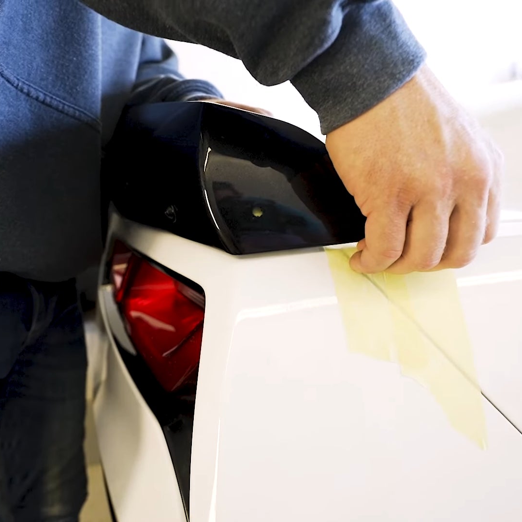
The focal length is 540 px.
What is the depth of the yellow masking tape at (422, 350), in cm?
43.7
